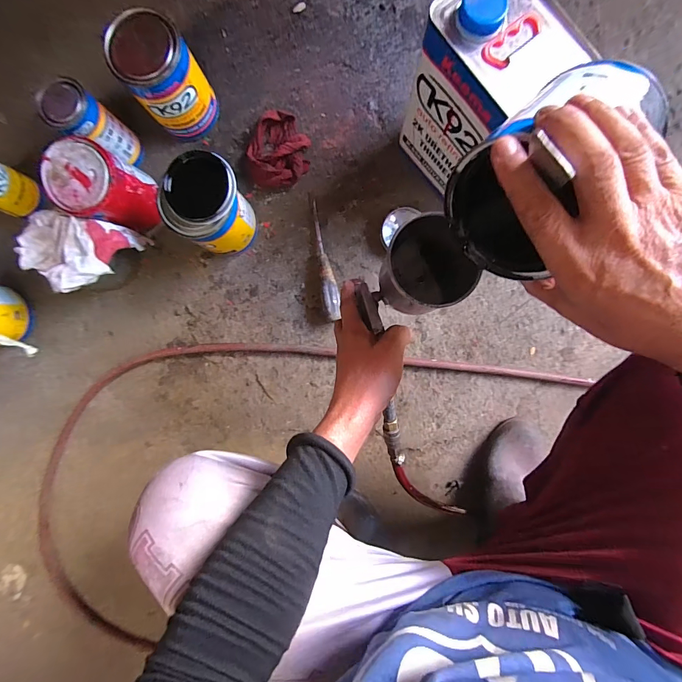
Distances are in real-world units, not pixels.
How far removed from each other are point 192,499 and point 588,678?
291 millimetres

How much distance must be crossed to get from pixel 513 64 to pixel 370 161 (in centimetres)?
28.0

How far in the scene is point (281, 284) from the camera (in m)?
0.622

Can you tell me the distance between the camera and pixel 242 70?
0.618 metres

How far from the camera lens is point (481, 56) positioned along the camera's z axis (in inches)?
14.08

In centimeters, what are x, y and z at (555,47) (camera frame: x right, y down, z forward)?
(21.0, -28.8, 35.1)

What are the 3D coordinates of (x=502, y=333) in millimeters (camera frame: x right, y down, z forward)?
(276, -12, 613)

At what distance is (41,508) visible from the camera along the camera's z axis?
660mm

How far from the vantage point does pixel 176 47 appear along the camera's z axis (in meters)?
0.495

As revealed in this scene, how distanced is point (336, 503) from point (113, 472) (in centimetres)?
57.7

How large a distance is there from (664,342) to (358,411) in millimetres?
205

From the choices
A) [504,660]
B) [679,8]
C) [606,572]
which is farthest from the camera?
[679,8]

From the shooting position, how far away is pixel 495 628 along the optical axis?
26.6 cm

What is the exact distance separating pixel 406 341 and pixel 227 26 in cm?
66.5

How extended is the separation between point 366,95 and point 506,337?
475 millimetres

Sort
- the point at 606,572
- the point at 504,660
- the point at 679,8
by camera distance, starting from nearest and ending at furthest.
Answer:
the point at 504,660 → the point at 606,572 → the point at 679,8

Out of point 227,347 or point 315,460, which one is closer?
point 315,460

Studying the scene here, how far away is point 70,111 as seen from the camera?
502mm

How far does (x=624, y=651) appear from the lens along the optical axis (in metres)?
0.262

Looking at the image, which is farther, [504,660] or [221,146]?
[221,146]

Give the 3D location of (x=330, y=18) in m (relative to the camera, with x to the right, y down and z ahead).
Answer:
(-0.017, -0.547, 0.607)

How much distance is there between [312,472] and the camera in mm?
283

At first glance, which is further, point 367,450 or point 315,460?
point 367,450
